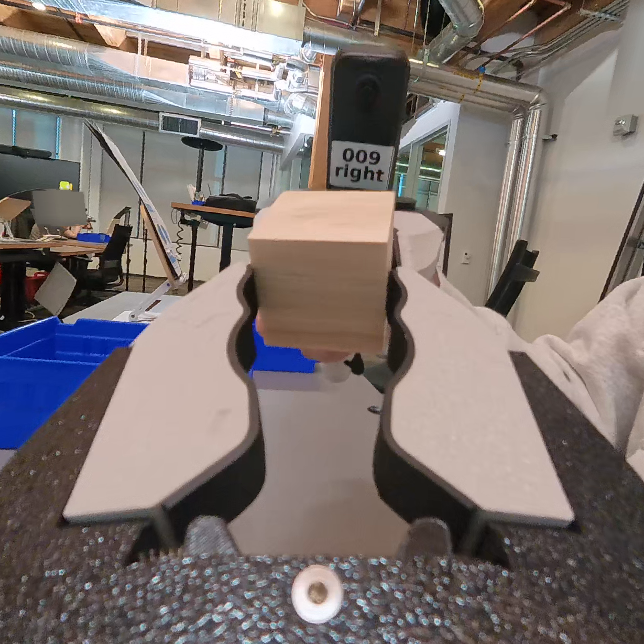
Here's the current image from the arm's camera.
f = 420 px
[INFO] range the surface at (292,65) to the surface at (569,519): 459.9 cm
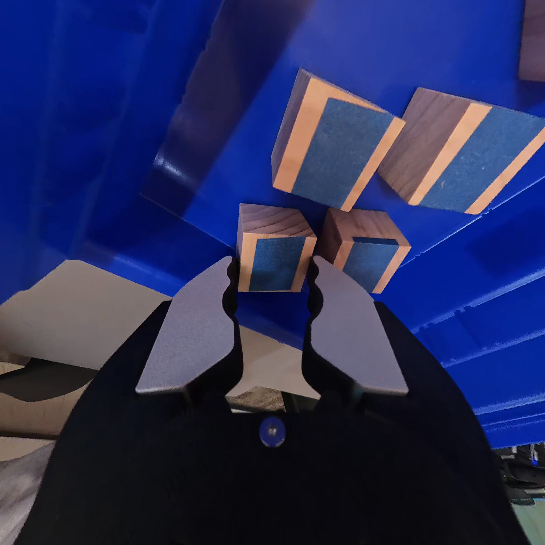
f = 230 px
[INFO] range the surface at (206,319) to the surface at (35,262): 6.2 cm
